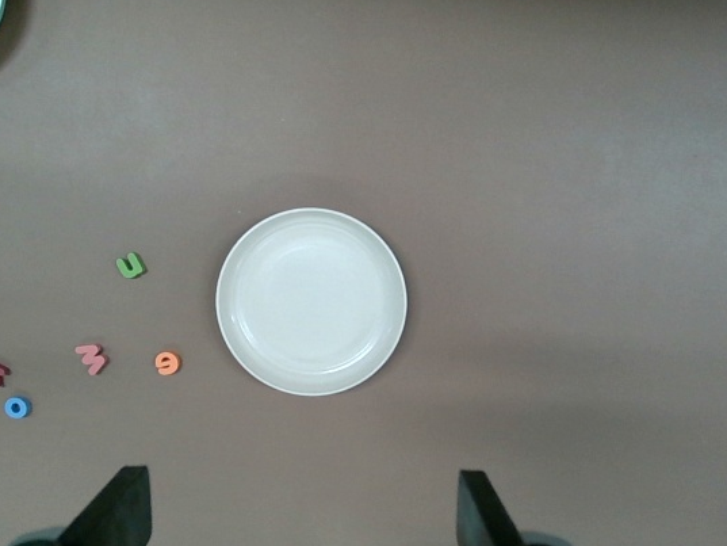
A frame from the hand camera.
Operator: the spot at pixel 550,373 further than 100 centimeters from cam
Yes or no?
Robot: No.
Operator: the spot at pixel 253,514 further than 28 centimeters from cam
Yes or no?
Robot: Yes.
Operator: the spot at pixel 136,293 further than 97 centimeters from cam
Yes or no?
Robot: No.
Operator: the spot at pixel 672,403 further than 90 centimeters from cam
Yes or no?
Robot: No.
